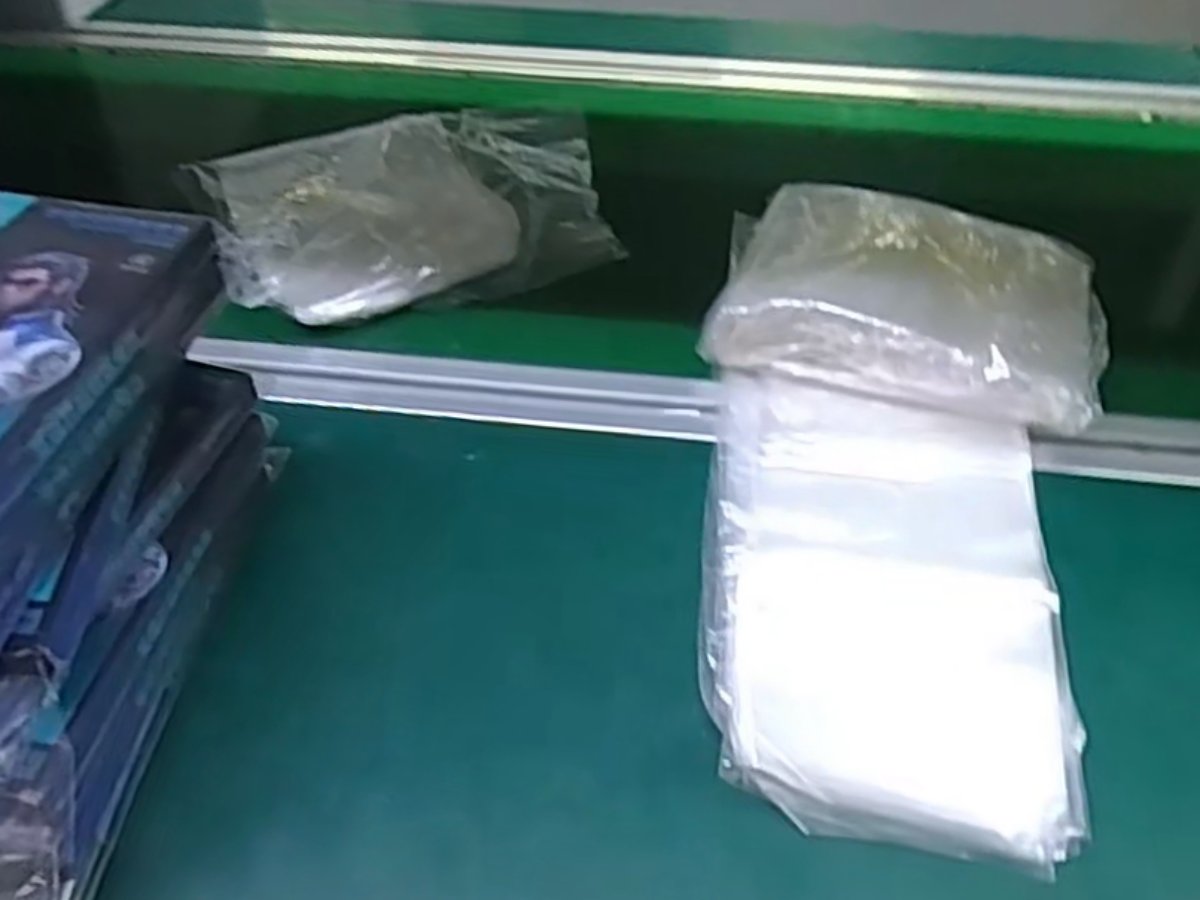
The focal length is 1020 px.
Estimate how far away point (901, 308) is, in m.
0.484
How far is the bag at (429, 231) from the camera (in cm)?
56.4
